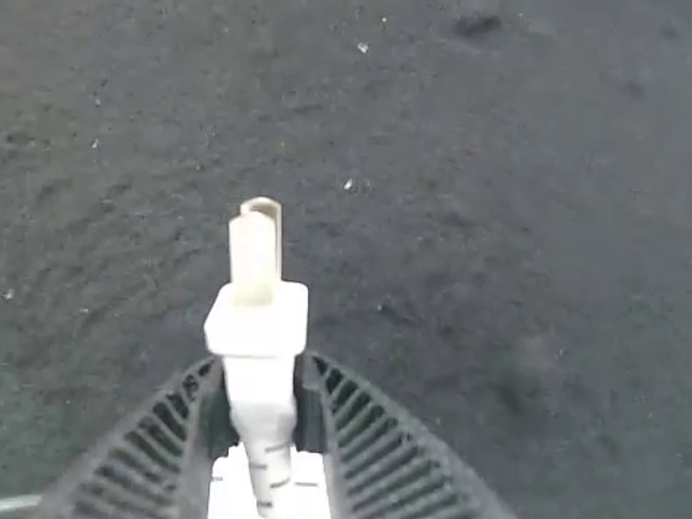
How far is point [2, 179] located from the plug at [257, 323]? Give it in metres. 0.122 m
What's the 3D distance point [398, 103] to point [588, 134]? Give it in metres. 0.073 m
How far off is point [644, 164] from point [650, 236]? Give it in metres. 0.031 m
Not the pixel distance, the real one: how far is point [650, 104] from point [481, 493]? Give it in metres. 0.222 m
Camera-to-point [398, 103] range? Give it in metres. 0.239 m
